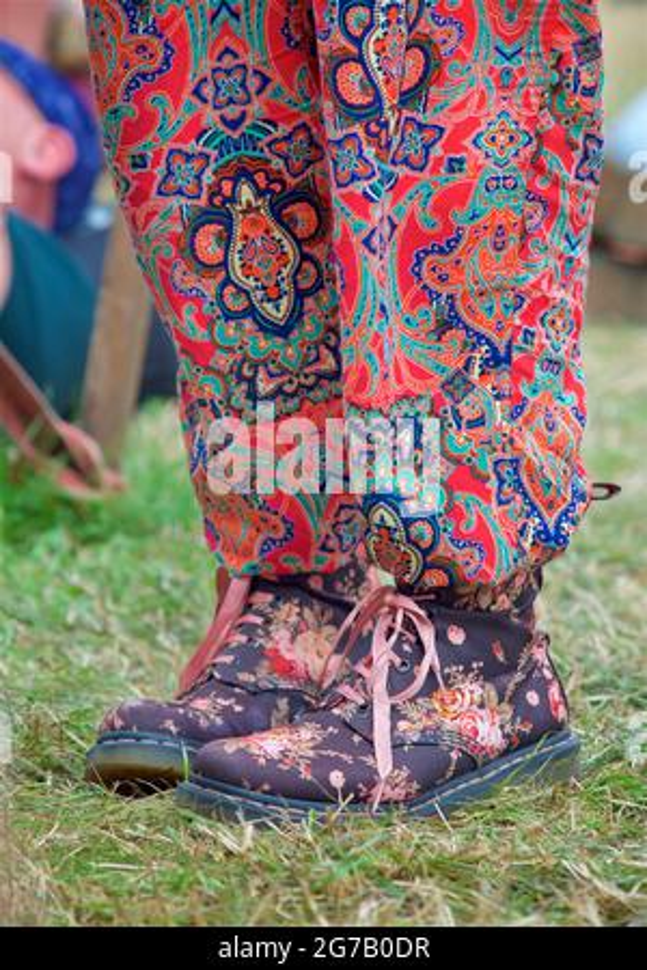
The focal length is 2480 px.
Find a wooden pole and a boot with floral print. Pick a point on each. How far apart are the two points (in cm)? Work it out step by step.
Wooden pole: pixel (117, 348), depth ≈ 267.9 cm
Boot with floral print: pixel (402, 721), depth ≈ 160.9 cm
Difference in the image plane ≈ 40.7 cm
Depth difference = 267.9 − 160.9 = 107.0 cm
Straight-line distance = √(difference in the image plane² + depth difference²) = √(40.7² + 107.0²) = 114.5 cm
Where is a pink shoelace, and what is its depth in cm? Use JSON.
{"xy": [382, 662], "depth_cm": 162.2}
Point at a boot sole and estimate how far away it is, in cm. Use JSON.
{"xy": [425, 805], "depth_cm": 159.1}
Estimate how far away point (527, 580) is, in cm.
166.6
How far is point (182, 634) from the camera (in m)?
2.163
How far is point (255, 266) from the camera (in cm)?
165.3
